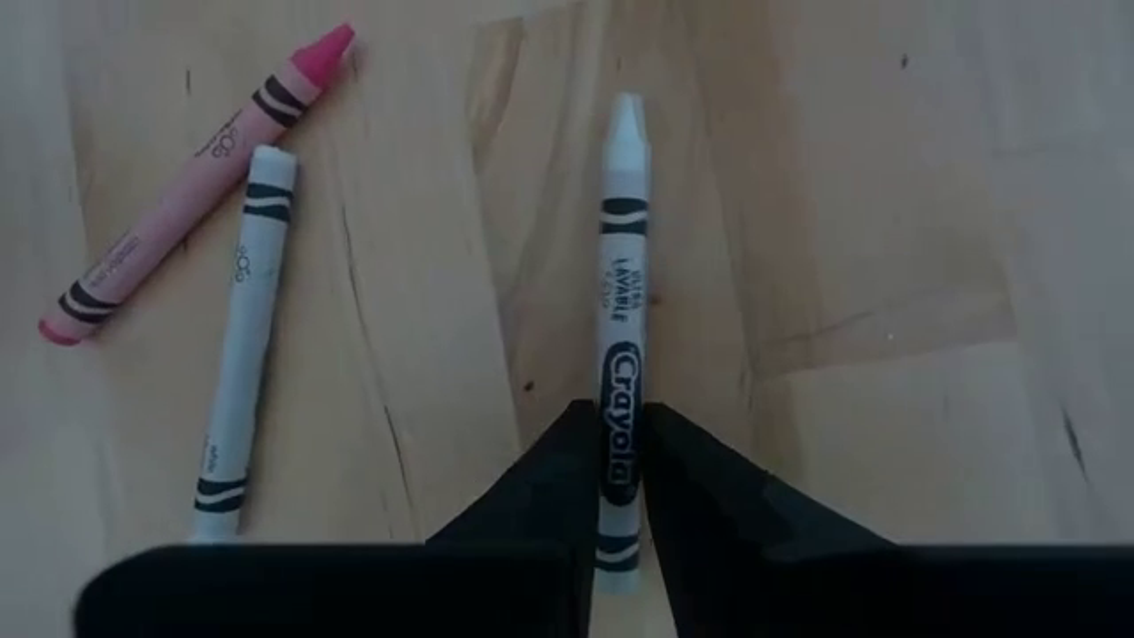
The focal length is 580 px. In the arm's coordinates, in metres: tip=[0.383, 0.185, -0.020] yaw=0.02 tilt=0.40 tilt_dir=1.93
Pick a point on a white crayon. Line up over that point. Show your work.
White crayon: pixel (619, 266)
Where the gripper would land: (626, 421)
Offset right in the image ≈ -0.001 m
Offset up in the image ≈ 0.029 m
Image right, in the arm's axes = (cos(yaw), sin(yaw)) = (cos(0.02), sin(0.02)) = (1.000, 0.020)
Image up, in the arm's axes = (-sin(yaw), cos(yaw)) = (-0.020, 1.000)
Move = offset right × image right + offset up × image up = -0.001 × (1.000, 0.020) + 0.029 × (-0.020, 1.000) = (-0.002, 0.029) m
Target = tip + move = (0.383, 0.185) + (-0.002, 0.029) = (0.381, 0.214) m
Distance to move = √((-0.002)² + 0.029²) = 0.029 m
Lined up before moving (within 0.02 m)? 0.029 ≥ 0.02, so no
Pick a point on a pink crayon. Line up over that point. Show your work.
Pink crayon: pixel (194, 178)
Where the gripper would land: (626, 421)
Offset right in the image ≈ -0.090 m
Offset up in the image ≈ 0.049 m
Image right, in the arm's axes = (cos(yaw), sin(yaw)) = (cos(0.02), sin(0.02)) = (1.000, 0.020)
Image up, in the arm's axes = (-sin(yaw), cos(yaw)) = (-0.020, 1.000)
Move = offset right × image right + offset up × image up = -0.090 × (1.000, 0.020) + 0.049 × (-0.020, 1.000) = (-0.091, 0.047) m
Target = tip + move = (0.383, 0.185) + (-0.091, 0.047) = (0.292, 0.232) m
Distance to move = √((-0.091)² + 0.047²) = 0.102 m
Lined up before moving (within 0.02 m)? 0.102 ≥ 0.02, so no
